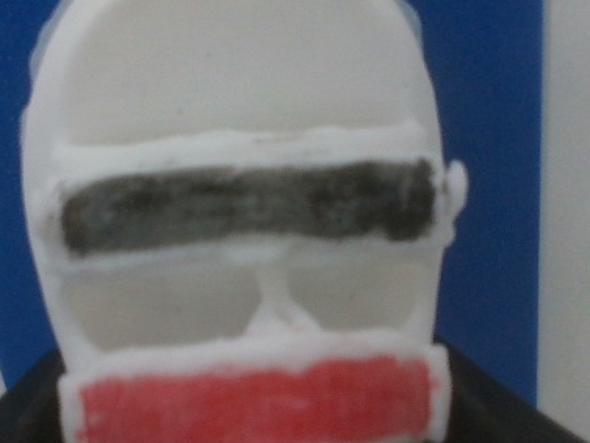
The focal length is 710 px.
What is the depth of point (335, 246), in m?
0.08
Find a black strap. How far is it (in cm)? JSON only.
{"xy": [248, 207], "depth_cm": 8.2}
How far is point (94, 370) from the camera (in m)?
0.09
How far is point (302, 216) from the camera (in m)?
0.08
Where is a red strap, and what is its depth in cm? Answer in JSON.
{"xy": [252, 410], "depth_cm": 8.2}
